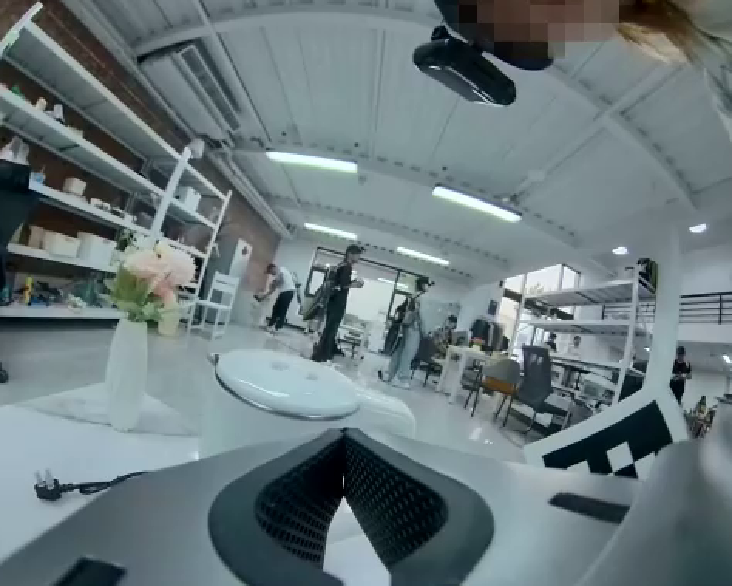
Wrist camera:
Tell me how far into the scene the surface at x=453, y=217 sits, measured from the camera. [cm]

405.0 centimeters

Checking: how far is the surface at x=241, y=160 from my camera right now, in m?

3.565 meters

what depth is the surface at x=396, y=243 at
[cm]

527.6 centimeters

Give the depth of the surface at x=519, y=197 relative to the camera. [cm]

290.4 centimeters

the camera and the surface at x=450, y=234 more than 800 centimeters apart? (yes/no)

no

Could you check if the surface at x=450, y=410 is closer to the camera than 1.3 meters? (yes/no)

no

